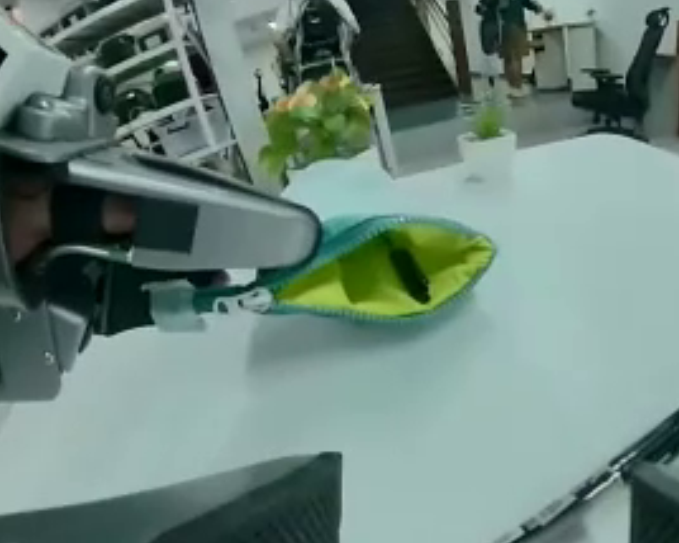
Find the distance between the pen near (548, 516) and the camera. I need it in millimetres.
101 mm

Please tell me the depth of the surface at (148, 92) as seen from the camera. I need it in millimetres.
2918 mm

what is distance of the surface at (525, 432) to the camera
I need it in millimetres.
139 mm

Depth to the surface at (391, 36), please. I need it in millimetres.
5620 mm

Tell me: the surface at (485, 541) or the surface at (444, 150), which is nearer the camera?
The surface at (485, 541)

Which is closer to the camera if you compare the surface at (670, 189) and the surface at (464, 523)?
The surface at (464, 523)

